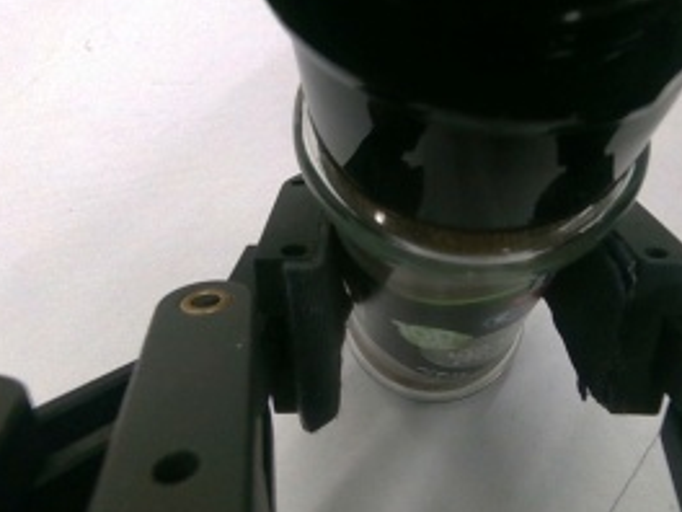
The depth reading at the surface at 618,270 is 62 millimetres.
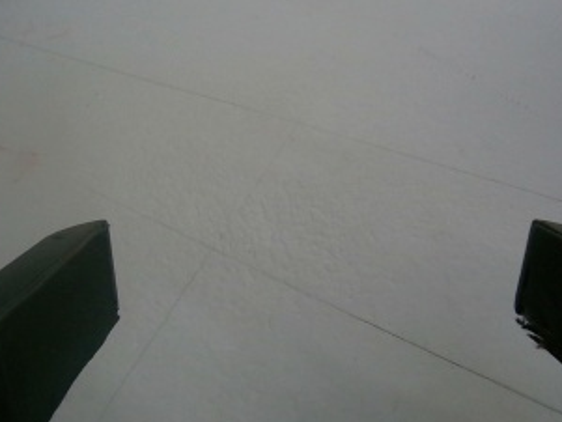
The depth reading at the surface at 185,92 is 277 millimetres.
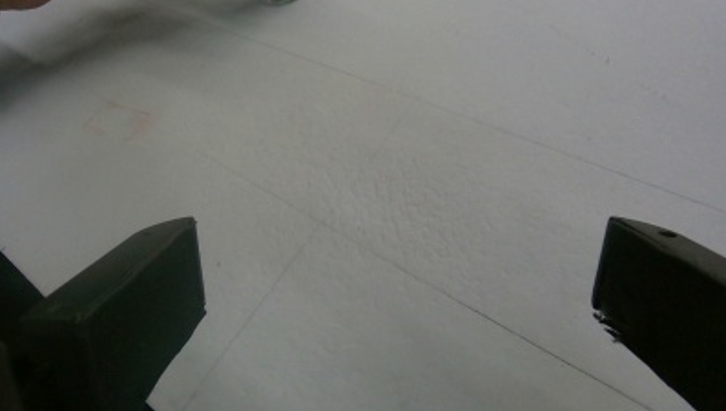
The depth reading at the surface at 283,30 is 283 millimetres.
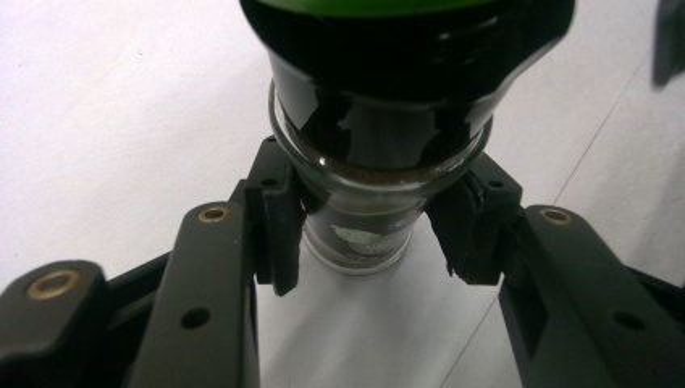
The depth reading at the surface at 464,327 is 123 millimetres.
